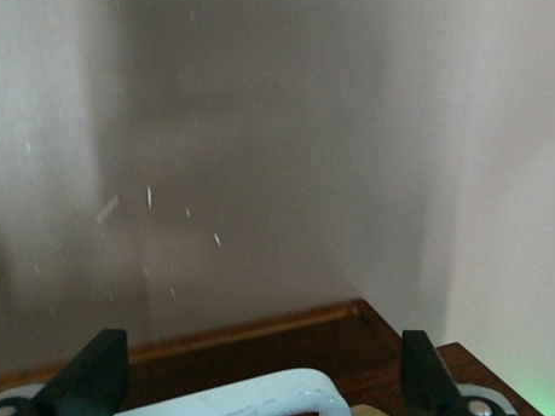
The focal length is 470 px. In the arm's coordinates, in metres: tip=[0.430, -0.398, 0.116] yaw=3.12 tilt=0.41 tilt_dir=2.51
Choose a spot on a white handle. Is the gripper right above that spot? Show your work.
White handle: at (269, 402)
Where the gripper would land: (265, 348)
Offset right in the picture ≈ -0.006 m
Offset up in the picture ≈ 0.003 m
Picture right, in the arm's axes = (cos(yaw), sin(yaw)) = (cos(3.12), sin(3.12)) = (-1.000, 0.022)
Picture up, in the arm's axes = (-sin(yaw), cos(yaw)) = (-0.022, -1.000)
Move = offset right × picture right + offset up × picture up = -0.006 × (-1.000, 0.022) + 0.003 × (-0.022, -1.000) = (0.006, -0.003) m
Target = tip + move = (0.430, -0.398) + (0.006, -0.003) = (0.436, -0.401) m
Distance to move = √(0.006² + (-0.003)²) = 0.007 m
Lined up (within 0.02 m)? 0.007 < 0.02, so yes
